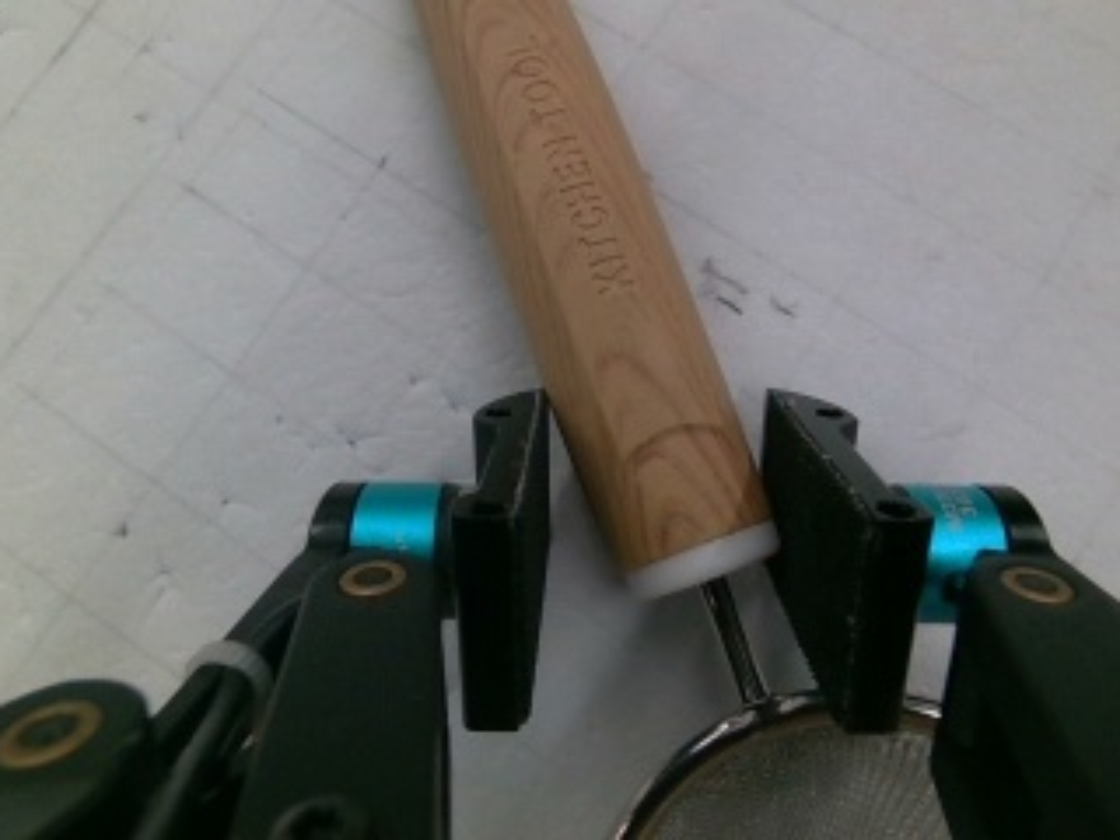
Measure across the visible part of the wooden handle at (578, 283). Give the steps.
Real span ≈ 2.0 cm
Edge pixels: (520, 305), (671, 250)
Span in pixels = sqrt((671 - 520)^2 + (305 - 250)^2) = 161 px
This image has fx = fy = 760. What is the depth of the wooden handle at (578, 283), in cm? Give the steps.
Distance = focal length * real span / span in pixels = 760 * 2.0 / 161 = 9.4 cm
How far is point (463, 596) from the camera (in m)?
0.070
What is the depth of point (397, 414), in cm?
11.2
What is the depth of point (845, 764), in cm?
8.9
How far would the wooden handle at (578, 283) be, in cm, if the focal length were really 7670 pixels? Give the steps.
Distance = focal length * real span / span in pixels = 7670 * 2.0 / 161 = 95.3 cm
